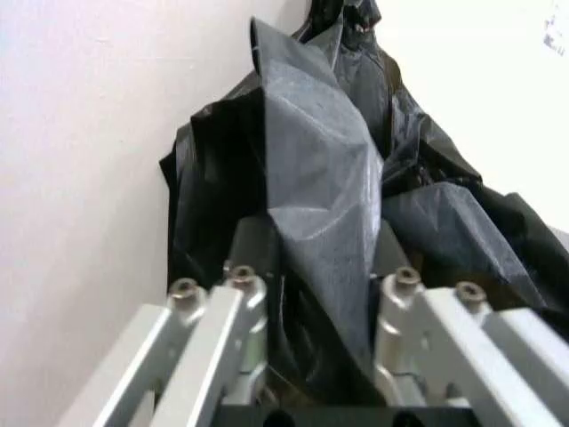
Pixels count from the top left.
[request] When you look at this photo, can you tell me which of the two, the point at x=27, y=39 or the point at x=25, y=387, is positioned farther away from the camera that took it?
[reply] The point at x=25, y=387.
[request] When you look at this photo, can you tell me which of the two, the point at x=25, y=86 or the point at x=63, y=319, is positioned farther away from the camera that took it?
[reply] The point at x=63, y=319.
